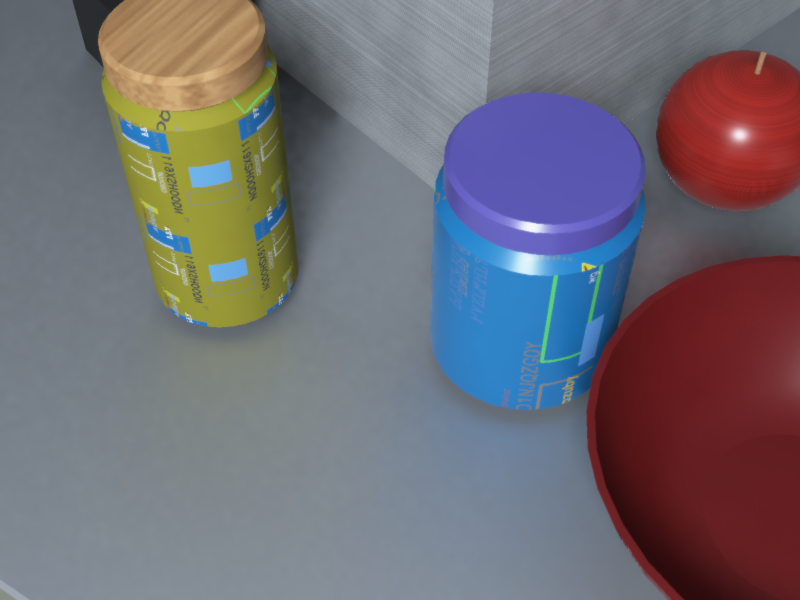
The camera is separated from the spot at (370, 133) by 54.7 centimeters.
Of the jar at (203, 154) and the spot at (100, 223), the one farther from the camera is the spot at (100, 223).
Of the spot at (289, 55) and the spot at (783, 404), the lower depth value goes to the spot at (783, 404).
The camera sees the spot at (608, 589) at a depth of 40.0 centimeters.
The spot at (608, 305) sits 40.7 centimeters from the camera.
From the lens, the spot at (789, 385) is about 44.2 centimeters away.
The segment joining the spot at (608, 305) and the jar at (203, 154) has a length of 15.6 centimeters.
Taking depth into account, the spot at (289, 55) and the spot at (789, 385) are 29.4 centimeters apart.
